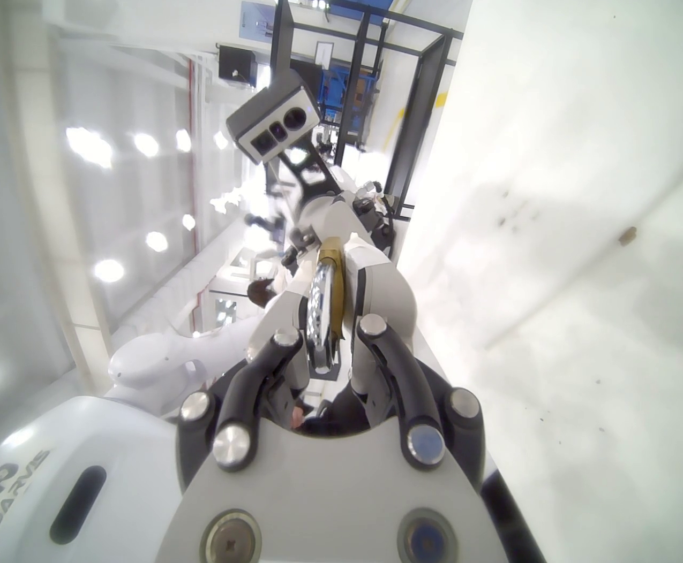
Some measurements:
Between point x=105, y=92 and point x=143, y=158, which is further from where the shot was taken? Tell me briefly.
When point x=143, y=158 and point x=105, y=92 are compared by camera distance, the farther is point x=143, y=158.
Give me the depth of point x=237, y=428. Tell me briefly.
The distance between the lens and point x=237, y=428 is 6 centimetres.
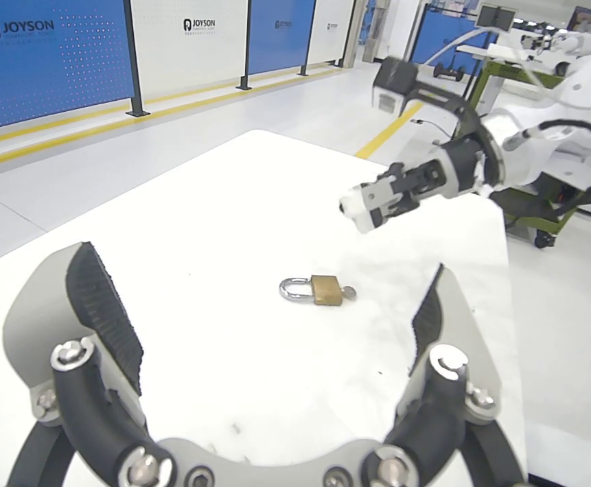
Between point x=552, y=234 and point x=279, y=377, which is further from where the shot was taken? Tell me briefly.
When point x=279, y=377 and point x=552, y=234 are compared by camera distance, the farther is point x=552, y=234.
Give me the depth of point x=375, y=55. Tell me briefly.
The distance between the lens and point x=375, y=55 is 521 centimetres.
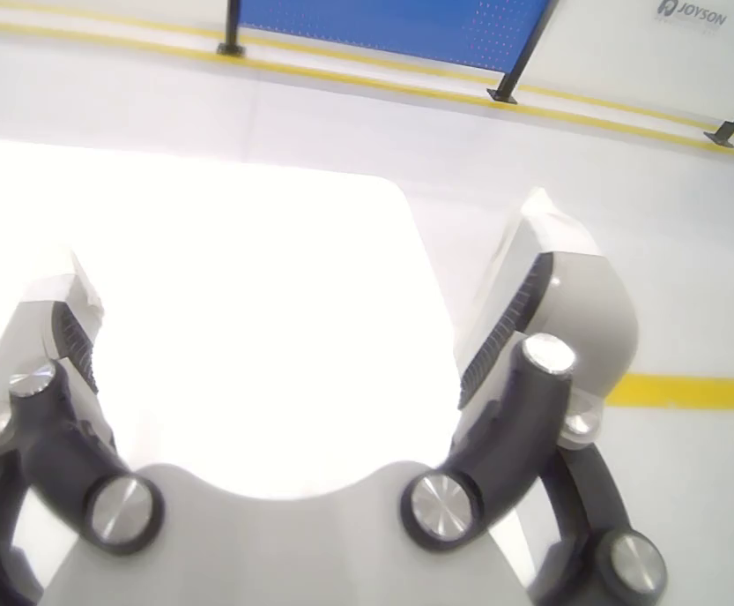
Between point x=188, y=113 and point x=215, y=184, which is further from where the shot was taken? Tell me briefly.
When point x=215, y=184 and point x=188, y=113 are compared by camera distance, the farther is point x=188, y=113.
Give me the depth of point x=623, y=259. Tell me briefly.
The distance between the lens and point x=623, y=259 is 168 centimetres.
